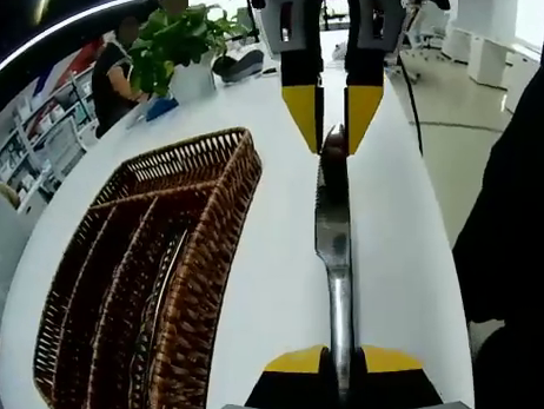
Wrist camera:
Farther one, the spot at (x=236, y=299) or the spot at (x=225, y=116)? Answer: The spot at (x=225, y=116).
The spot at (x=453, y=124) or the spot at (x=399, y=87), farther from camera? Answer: The spot at (x=399, y=87).
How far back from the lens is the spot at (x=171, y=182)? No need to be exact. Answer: 342 mm.
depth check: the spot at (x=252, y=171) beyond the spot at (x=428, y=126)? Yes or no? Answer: No.
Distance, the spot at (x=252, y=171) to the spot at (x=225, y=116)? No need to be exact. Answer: 268 mm.
